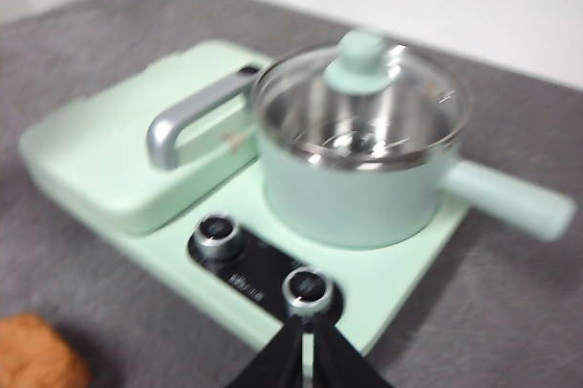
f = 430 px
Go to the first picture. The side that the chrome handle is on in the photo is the left.
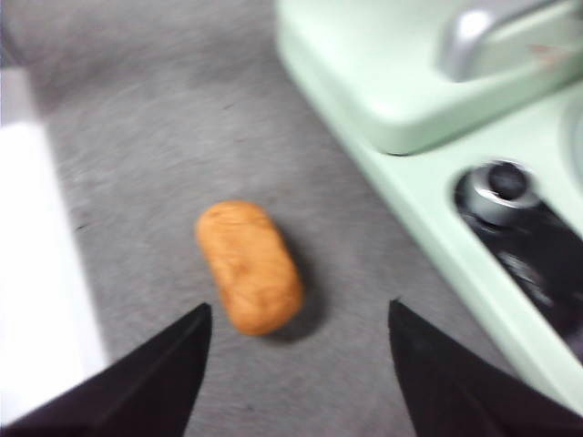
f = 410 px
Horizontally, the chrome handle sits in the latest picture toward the right.
